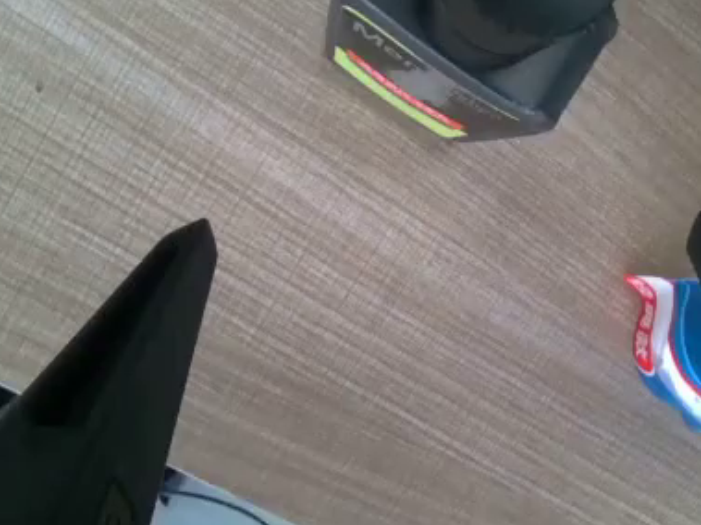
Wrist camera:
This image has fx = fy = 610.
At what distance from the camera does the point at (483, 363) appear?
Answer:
27.0 centimetres
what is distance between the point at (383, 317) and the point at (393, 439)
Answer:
5.7 centimetres
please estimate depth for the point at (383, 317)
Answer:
26.0 centimetres
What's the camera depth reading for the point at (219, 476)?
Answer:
26.2 centimetres
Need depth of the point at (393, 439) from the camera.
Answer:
27.1 centimetres
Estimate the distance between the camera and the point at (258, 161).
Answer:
24.3 centimetres
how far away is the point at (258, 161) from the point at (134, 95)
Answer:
5.1 centimetres
